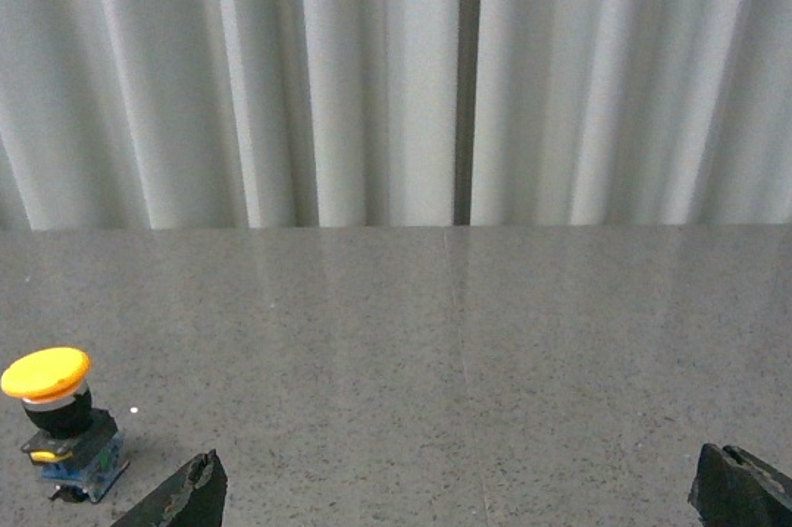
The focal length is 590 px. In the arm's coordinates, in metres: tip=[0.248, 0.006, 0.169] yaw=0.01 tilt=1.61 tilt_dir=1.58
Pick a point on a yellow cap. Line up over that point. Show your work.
Yellow cap: at (47, 373)
Where the gripper would land: below the image
Gap right in the image ~ -0.180 m
Gap up in the image ~ 0.163 m
Image right, in the arm's axes = (cos(yaw), sin(yaw)) = (cos(0.01), sin(0.01)) = (1.000, 0.010)
Image up, in the arm's axes = (-sin(yaw), cos(yaw)) = (-0.010, 1.000)
Move = gap right * image right + gap up * image up = -0.180 * (1.000, 0.010) + 0.163 * (-0.010, 1.000) = (-0.182, 0.161) m
Target = tip + move = (0.248, 0.006) + (-0.182, 0.161) = (0.066, 0.167) m
Length of the move = sqrt((-0.182)**2 + 0.161**2) = 0.243 m
Lined up before the move (within 0.02 m)? 0.243 >= 0.02, so no
